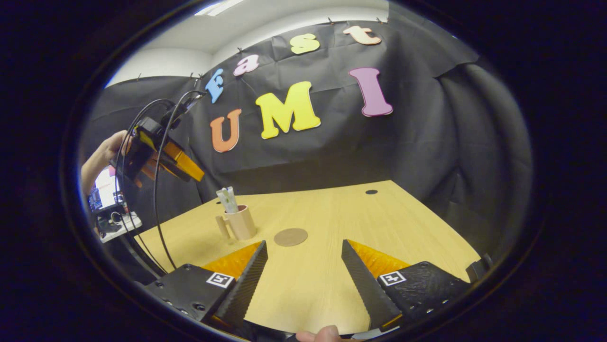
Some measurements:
Input: How far back from the lens is the toothpaste seen at column 227, row 199, in cm?
Output: Roughly 36.6 centimeters.
Input: What's the camera depth reading for the coaster seen at column 290, row 236, in cm?
Output: I'd say 36.2 centimeters.
Input: Say whether pixel column 362, row 206 sits closer to the lens than the cup seen at column 241, row 221 does. (Y/N)
Output: N
Input: What's the depth of pixel column 279, row 258 in this frame, in cm?
Output: Maybe 27.8 centimeters.
